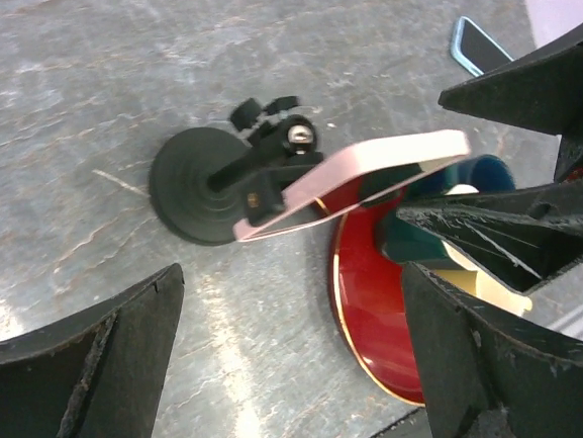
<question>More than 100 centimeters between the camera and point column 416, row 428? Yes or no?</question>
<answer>no</answer>
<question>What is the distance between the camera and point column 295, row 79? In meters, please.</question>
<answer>0.445 meters</answer>
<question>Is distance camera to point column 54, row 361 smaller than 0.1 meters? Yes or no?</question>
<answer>yes</answer>
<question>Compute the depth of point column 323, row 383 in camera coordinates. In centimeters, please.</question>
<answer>41.4 centimeters</answer>
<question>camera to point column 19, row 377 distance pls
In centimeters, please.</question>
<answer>6.2 centimeters</answer>
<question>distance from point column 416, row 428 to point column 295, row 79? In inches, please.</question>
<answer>16.9 inches</answer>
